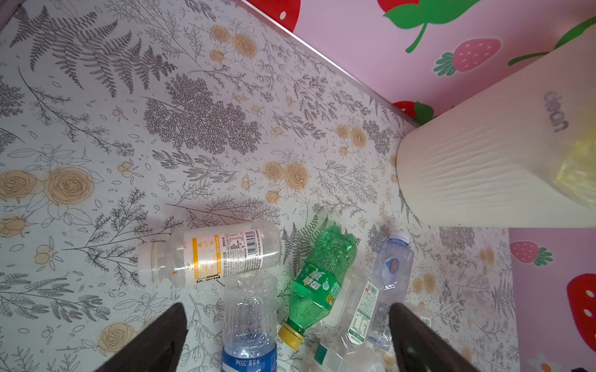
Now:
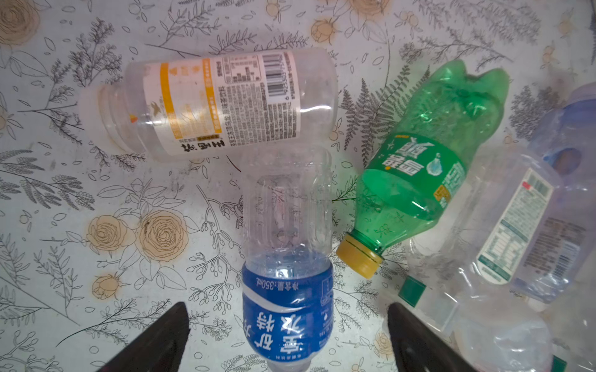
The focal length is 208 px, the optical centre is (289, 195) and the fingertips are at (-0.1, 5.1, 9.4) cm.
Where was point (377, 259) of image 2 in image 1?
[300, 337]
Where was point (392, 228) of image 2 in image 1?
[310, 312]
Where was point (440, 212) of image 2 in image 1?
[330, 307]
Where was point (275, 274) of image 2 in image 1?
[246, 355]
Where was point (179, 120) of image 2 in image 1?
[199, 270]
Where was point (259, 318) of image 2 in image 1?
out of view
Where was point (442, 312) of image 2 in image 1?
[336, 365]
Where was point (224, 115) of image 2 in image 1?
[224, 265]
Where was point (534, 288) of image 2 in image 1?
[379, 343]
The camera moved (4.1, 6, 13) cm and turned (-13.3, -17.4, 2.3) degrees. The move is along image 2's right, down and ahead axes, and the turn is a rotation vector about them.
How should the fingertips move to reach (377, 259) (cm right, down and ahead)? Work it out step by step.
Match in image 1: (300, 337)
Lens distortion: small, but non-square pixels can throw off triangulation
Depth ≈ 14.5 cm
Right of the camera ≈ 6.1 cm
Down from the camera ≈ 4.2 cm
Offset = (right, down, depth) - fingertips = (6.1, 4.2, 14.5) - (-0.1, 5.1, 9.4) = (6.2, -0.9, 5.1) cm
Between the fingers? no
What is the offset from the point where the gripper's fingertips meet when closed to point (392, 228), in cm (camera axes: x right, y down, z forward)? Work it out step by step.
Match in image 1: (310, 312)
Lens distortion: small, but non-square pixels can throw off triangulation
Depth ≈ 14.3 cm
Right of the camera ≈ 7.1 cm
Down from the camera ≈ 2.1 cm
Offset = (right, down, depth) - fingertips = (7.1, 2.1, 14.3) - (-0.1, 5.1, 9.4) = (7.2, -3.0, 4.9) cm
Between the fingers? no
